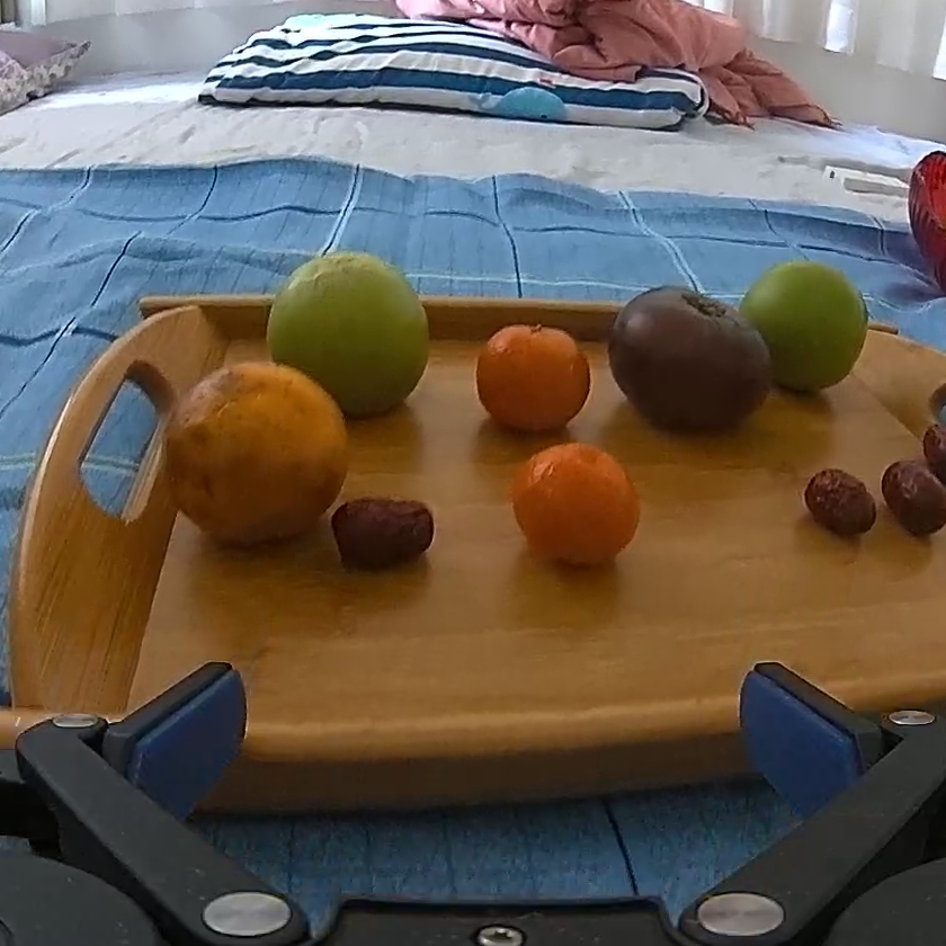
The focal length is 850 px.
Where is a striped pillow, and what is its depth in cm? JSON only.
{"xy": [311, 60], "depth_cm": 105.5}
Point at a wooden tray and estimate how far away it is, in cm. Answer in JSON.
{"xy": [480, 670], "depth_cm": 21.0}
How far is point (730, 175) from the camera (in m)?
0.87
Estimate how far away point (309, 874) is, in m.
0.16
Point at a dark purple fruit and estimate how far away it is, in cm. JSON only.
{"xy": [686, 359], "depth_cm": 30.6}
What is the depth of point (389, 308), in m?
0.30
